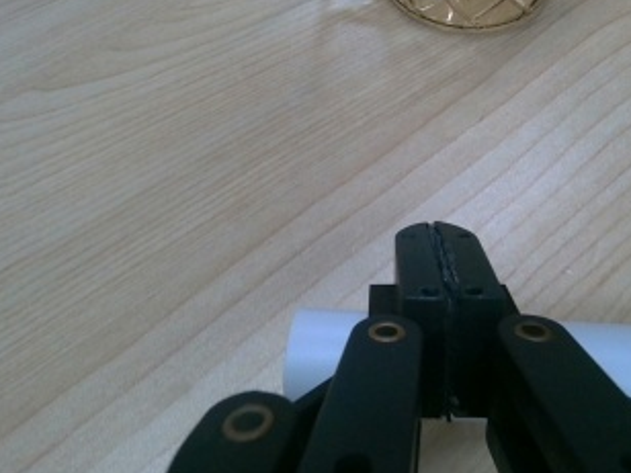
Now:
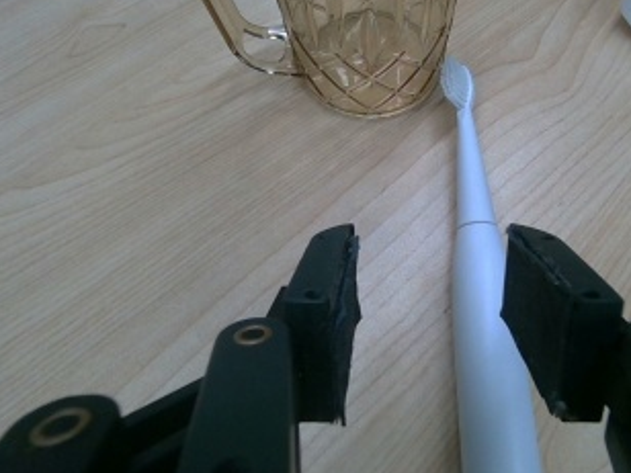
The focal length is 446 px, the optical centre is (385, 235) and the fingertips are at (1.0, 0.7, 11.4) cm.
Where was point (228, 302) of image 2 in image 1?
[282, 239]
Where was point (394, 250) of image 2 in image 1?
[496, 191]
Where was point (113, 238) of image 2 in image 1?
[145, 153]
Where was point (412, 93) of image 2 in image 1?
[522, 4]
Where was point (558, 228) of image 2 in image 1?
out of view
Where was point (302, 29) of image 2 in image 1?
out of view
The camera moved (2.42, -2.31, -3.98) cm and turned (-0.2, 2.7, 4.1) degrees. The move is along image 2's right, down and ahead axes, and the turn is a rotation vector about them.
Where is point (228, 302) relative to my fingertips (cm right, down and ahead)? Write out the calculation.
Match in image 1: (282, 239)
Lens distortion: small
With the camera's turn undone = (282, 239) rotated by (0.2, -2.7, -4.1) degrees = (260, 246)
Shift in y = 246 − 302 = -56 px
Pixels from centre = 246 − 235 = 11 px
Depth = (focal length × move down − pixels from centre × move ahead) / shift = (446 × (-2.31) − 11 × (-3.98)) / (-56) = (-1030.26 − (-43.78)) / (-56) = -986.48 / (-56) = 17.6 cm
Right of the camera = (x − centre x) × depth / focal length = (228 − 385) × 17.6 / 446 = -6.2 cm
Down from the camera = (y − centre y) × depth / focal length = (302 − 235) × 17.6 / 446 = 2.6 cm
Offset = (right, down, depth) − fingertips = (-6.2, 2.6, 17.6) − (1.0, 0.7, 11.4) = (-7.2, 1.9, 6.2) cm
Between the fingers? no
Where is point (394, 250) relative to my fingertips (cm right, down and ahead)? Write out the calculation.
Match in image 1: (496, 191)
Lens distortion: small
With the camera's turn undone = (496, 191) rotated by (0.2, -2.7, -4.1) degrees = (471, 183)
Shift in x = 471 − 394 = 77 px
Pixels from centre = 471 − 385 = 86 px
Depth = (focal length × move right − pixels from centre × move ahead) / shift = (446 × 2.42 − 86 × (-3.98)) / 77 = (1079.32 − (-342.28)) / 77 = 1421.6 / 77 = 18.5 cm
Right of the camera = (x − centre x) × depth / focal length = (394 − 385) × 18.5 / 446 = 0.4 cm
Down from the camera = (y − centre y) × depth / focal length = (250 − 235) × 18.5 / 446 = 0.6 cm
Offset = (right, down, depth) − fingertips = (0.4, 0.6, 18.5) − (1.0, 0.7, 11.4) = (-0.6, -0.1, 7.1) cm
Between the fingers? no
